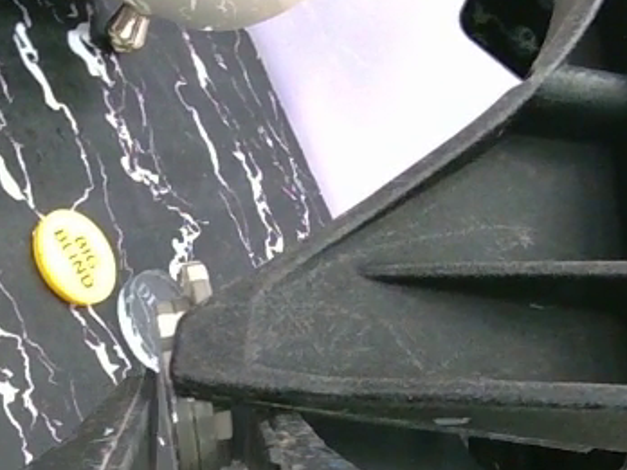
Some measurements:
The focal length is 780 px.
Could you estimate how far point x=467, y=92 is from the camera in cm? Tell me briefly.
Around 67.3 centimeters.
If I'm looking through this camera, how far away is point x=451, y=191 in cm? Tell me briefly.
Approximately 14.3 centimeters.
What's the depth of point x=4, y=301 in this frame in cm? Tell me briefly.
Roughly 33.5 centimeters from the viewpoint.
